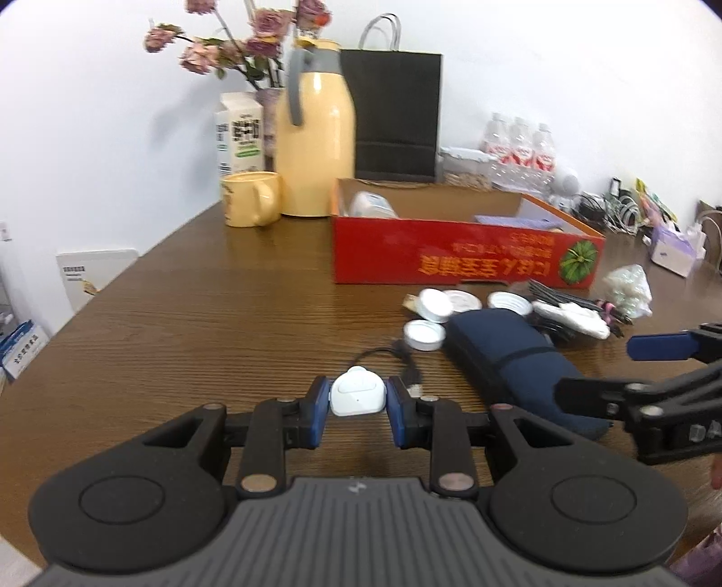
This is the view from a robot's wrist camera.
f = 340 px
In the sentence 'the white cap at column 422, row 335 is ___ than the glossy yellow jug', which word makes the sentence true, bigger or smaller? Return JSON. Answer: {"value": "smaller"}
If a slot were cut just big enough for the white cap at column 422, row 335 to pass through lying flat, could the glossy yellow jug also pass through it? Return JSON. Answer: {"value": "no"}
